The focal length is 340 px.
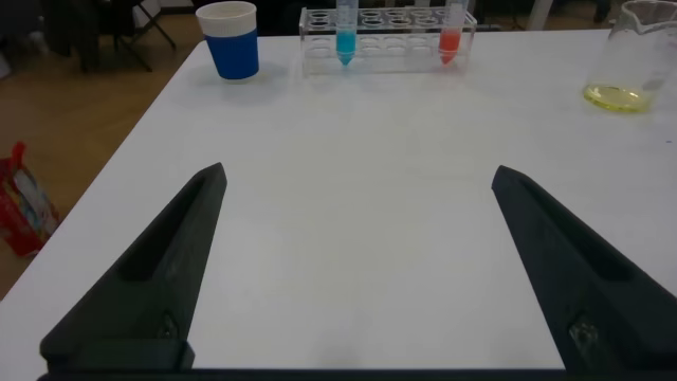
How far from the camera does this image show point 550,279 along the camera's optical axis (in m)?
0.095

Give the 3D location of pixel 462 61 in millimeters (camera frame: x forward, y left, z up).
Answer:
(521, -200, 195)

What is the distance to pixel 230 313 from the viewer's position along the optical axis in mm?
238

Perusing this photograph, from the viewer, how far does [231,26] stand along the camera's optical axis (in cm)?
42.6

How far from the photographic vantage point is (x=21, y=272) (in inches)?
42.68

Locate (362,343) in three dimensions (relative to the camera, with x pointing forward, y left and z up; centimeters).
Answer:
(22.1, -1.9, -10.0)

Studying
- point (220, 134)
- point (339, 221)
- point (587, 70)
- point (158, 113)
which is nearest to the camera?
point (339, 221)

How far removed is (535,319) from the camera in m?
0.230

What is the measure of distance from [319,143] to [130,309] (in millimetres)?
316

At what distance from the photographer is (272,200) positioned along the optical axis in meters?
0.316

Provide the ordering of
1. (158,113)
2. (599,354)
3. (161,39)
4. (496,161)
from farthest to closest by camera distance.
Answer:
1. (161,39)
2. (158,113)
3. (496,161)
4. (599,354)

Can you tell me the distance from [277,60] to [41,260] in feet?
1.305

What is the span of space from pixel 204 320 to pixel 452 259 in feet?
0.616

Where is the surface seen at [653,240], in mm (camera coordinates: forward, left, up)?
(275, -261, -42)

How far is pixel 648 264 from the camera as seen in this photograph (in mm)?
260

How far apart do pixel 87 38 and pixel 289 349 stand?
239.2cm

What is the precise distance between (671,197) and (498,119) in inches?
6.83

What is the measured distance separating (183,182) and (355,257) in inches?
7.40

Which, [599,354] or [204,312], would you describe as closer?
[599,354]

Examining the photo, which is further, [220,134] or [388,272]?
[220,134]

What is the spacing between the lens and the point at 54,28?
1967 millimetres

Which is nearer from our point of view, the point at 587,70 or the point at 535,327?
the point at 535,327

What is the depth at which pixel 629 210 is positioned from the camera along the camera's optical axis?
0.983ft
